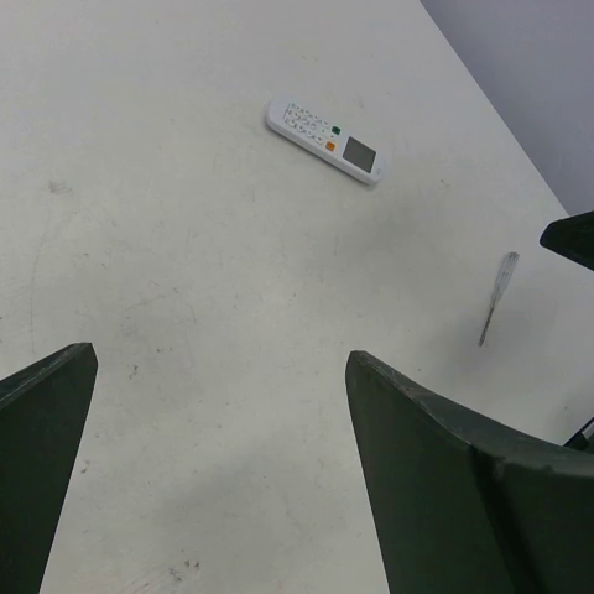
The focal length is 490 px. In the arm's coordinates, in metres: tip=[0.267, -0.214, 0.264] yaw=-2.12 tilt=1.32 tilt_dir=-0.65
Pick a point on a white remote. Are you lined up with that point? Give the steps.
White remote: at (324, 140)
Where the gripper would land, going straight down: (115, 452)
Offset right in the image ≈ 0.181 m
Offset up in the image ≈ 0.327 m
Image right, in the arm's axes = (cos(yaw), sin(yaw)) = (cos(-2.12), sin(-2.12)) = (-0.522, -0.853)
Image up, in the arm's axes = (-sin(yaw), cos(yaw)) = (0.853, -0.522)
Move = offset right × image right + offset up × image up = 0.181 × (-0.522, -0.853) + 0.327 × (0.853, -0.522) = (0.184, -0.325) m
Goal = tip + move = (0.267, -0.214) + (0.184, -0.325) = (0.451, -0.539) m
Distance to move = √(0.184² + (-0.325)²) = 0.373 m
Lined up (within 0.02 m)? 0.373 ≥ 0.02, so no
